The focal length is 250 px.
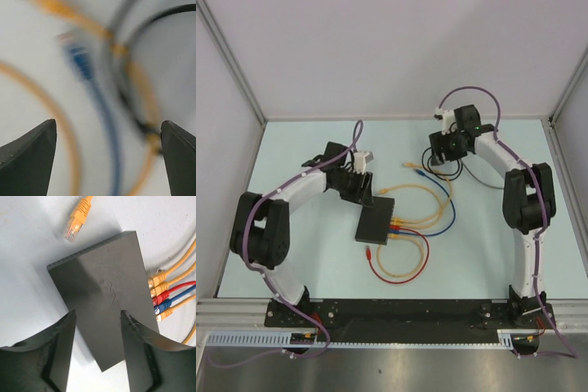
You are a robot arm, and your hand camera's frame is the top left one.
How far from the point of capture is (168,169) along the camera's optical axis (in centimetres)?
12.8

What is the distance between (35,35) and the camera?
227 millimetres

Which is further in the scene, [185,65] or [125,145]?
[125,145]

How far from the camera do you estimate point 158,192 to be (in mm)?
227

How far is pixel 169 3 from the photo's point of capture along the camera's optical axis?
0.192 meters

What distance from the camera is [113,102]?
0.724 ft

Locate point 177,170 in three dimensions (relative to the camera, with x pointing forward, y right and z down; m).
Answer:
(0.109, 0.036, 0.032)

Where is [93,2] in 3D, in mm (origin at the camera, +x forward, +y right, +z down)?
(207, -4, -80)

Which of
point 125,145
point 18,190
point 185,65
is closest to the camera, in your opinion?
point 18,190

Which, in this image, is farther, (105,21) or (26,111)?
(26,111)

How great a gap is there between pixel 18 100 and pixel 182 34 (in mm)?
162

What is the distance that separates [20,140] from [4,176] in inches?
1.24

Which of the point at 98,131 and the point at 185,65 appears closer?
the point at 185,65

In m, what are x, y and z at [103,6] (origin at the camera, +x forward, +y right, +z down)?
(0.206, 0.005, -0.076)

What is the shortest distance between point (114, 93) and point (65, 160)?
0.085 meters

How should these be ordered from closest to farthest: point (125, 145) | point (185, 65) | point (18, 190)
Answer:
1. point (18, 190)
2. point (185, 65)
3. point (125, 145)

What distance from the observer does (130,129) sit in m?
0.222

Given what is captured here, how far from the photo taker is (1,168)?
0.079 m

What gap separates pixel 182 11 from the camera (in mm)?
190

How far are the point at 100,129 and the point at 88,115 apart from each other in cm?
1.7

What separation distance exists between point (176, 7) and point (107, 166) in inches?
5.99

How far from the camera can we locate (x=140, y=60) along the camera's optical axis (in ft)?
0.679

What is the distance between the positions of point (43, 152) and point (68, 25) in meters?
0.130
